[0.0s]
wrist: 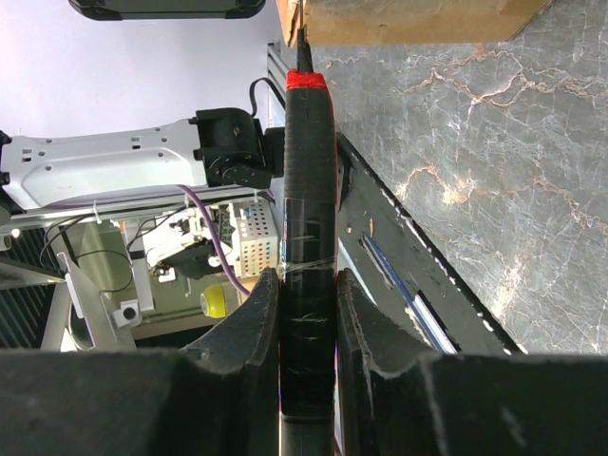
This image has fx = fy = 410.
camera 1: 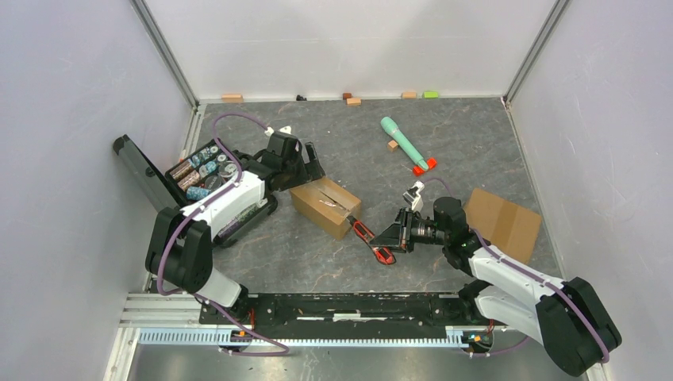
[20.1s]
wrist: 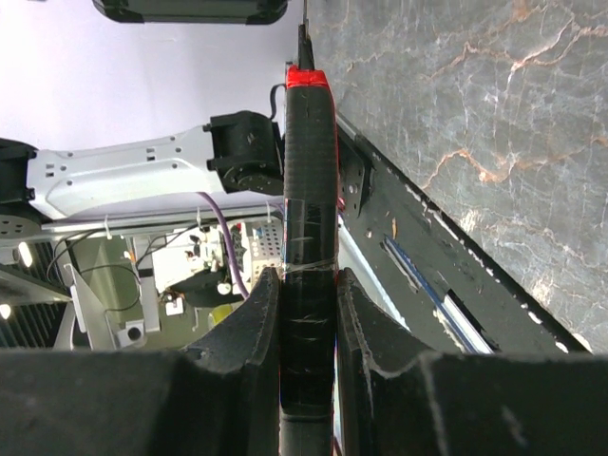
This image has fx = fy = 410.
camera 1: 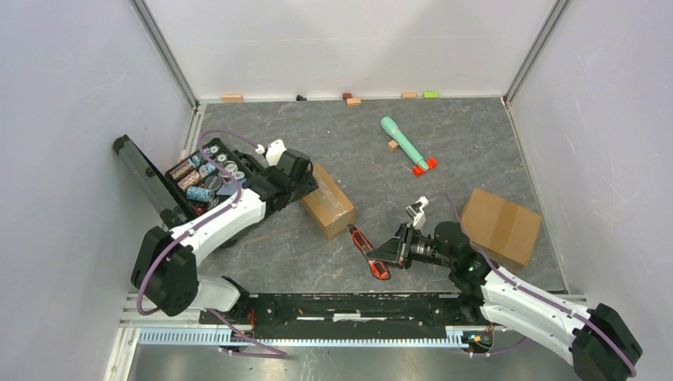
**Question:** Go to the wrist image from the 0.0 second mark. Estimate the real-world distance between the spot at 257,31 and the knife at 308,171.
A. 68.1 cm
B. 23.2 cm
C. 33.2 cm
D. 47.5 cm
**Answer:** A. 68.1 cm

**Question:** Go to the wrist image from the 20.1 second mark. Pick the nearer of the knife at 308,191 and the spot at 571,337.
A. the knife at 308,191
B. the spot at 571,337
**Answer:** A. the knife at 308,191

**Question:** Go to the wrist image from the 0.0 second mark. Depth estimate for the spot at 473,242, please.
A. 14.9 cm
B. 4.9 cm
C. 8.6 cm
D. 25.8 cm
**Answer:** D. 25.8 cm

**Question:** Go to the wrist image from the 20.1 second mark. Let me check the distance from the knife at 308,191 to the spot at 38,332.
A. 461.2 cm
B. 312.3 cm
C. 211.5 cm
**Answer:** A. 461.2 cm

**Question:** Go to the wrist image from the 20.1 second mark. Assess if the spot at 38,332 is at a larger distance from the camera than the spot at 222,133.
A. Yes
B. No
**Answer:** A. Yes

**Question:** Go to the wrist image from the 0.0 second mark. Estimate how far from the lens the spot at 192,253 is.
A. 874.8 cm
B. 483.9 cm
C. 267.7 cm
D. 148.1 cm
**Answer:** D. 148.1 cm

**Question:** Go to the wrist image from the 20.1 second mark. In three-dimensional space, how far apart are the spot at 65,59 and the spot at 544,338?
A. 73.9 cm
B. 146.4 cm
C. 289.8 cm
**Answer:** A. 73.9 cm

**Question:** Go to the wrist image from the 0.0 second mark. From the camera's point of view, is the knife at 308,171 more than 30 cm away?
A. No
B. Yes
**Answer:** A. No

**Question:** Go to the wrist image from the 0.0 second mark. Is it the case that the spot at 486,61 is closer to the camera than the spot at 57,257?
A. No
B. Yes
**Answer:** B. Yes

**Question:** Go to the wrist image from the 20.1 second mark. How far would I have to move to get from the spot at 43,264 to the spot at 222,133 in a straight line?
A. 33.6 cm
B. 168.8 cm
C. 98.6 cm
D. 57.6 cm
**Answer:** D. 57.6 cm

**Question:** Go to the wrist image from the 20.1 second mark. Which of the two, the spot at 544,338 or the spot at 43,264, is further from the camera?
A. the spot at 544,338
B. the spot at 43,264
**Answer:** B. the spot at 43,264

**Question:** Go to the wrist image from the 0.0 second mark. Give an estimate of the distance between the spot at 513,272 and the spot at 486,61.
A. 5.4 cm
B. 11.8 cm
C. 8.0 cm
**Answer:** B. 11.8 cm

